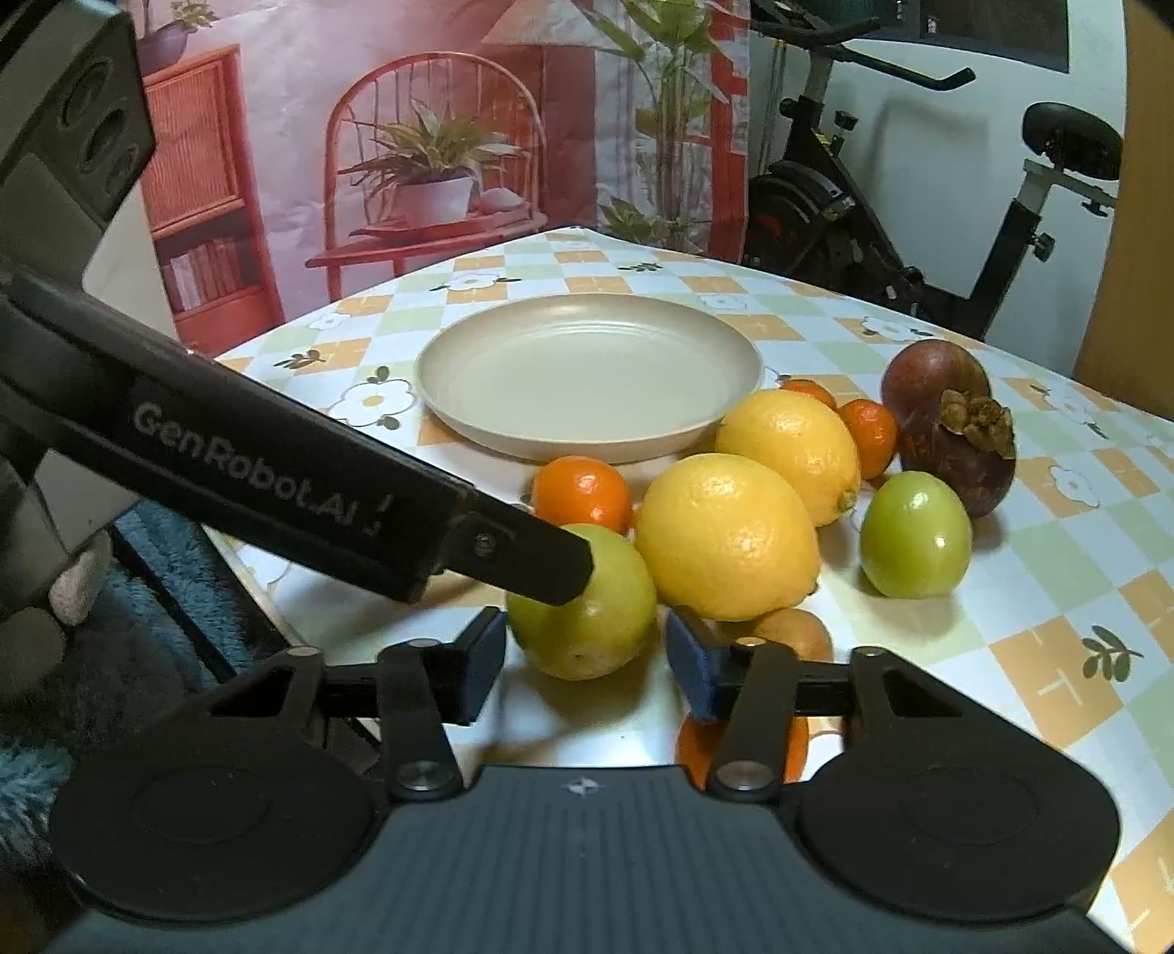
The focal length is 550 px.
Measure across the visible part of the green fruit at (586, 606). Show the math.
Real size ≈ 4.1 cm
Opposite edges: (536, 667), (635, 550)
Size in the image = √((635 - 536)² + (667 - 550)²) = 153 px
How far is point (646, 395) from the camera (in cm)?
30.6
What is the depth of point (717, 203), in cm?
111.7
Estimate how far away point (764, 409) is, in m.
0.210
